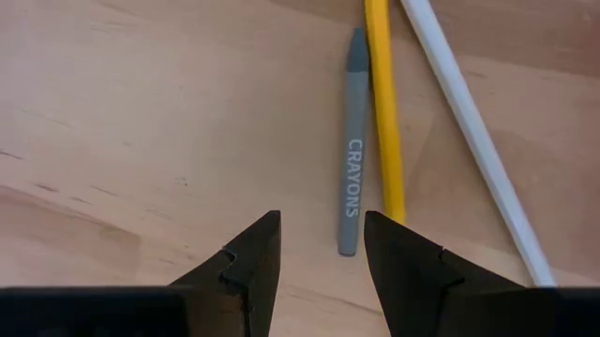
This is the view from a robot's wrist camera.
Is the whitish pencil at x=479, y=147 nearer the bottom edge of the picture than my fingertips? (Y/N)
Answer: N
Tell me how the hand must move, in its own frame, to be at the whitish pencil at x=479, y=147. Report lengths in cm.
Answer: right: 5.7, up: 2.4, forward: 1.3
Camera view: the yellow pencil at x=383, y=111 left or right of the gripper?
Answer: right
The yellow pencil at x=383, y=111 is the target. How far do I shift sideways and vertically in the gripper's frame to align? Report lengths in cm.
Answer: right: 2.1, up: 3.6
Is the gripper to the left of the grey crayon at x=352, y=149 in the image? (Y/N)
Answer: Y
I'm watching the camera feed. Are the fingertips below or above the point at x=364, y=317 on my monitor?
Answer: above
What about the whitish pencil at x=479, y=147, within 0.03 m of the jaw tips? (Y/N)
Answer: N
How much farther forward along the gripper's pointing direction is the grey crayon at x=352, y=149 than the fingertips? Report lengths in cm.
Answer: 1.9
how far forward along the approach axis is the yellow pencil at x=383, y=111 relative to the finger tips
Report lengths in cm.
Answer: 1.8
